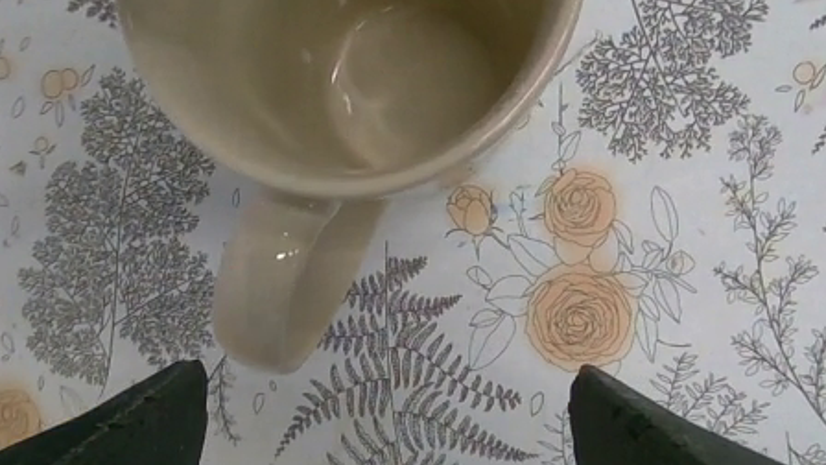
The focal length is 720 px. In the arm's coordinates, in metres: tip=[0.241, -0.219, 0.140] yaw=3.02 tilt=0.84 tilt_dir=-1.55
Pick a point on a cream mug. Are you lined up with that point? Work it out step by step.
Cream mug: at (347, 48)
Spot straight below the gripper: (438, 330)
Gap right in the picture: about -0.034 m
Gap up in the picture: about 0.104 m
Picture right, in the arm's axes = (cos(yaw), sin(yaw)) = (cos(3.02), sin(3.02)) = (-0.993, 0.121)
Picture up, in the arm's axes = (-sin(yaw), cos(yaw)) = (-0.121, -0.993)
Move = gap right * picture right + gap up * picture up = -0.034 * (-0.993, 0.121) + 0.104 * (-0.121, -0.993) = (0.021, -0.107) m
New position = tip + move = (0.241, -0.219) + (0.021, -0.107) = (0.262, -0.326) m
Distance to move = sqrt(0.021^2 + (-0.107)^2) = 0.109 m
Lined up (within 0.02 m)? 0.109 >= 0.02, so no
